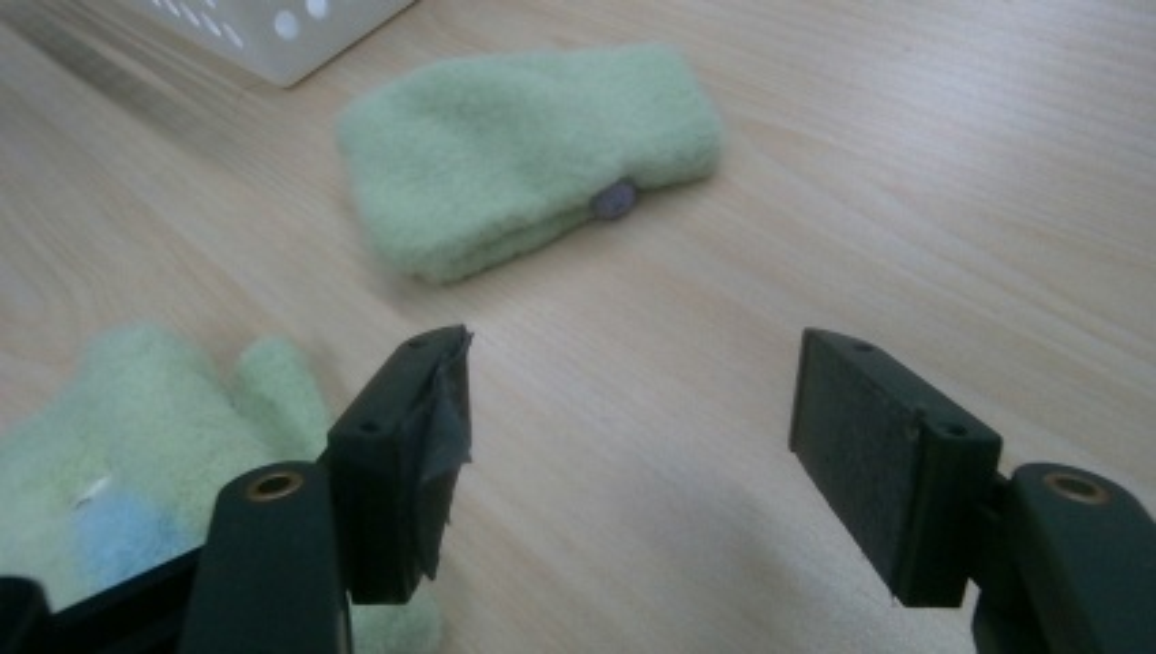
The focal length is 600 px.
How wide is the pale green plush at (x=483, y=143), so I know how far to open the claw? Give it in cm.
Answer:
5.9 cm
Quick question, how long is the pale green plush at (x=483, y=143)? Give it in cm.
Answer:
11.4 cm
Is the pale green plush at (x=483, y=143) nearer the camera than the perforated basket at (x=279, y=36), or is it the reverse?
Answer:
The pale green plush
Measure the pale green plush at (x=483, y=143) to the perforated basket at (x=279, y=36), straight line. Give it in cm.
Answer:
11.0 cm
